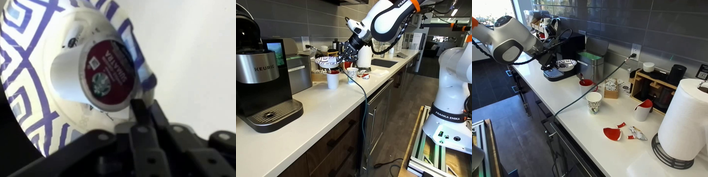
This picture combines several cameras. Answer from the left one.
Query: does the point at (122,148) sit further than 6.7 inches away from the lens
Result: nope
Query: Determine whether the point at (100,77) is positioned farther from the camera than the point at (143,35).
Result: nope
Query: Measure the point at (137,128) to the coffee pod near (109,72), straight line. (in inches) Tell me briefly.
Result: Roughly 2.4 inches in a straight line.
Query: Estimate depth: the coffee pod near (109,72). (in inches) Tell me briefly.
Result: Its depth is about 7.1 inches.
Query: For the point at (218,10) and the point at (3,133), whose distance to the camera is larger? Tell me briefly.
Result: That's the point at (3,133).
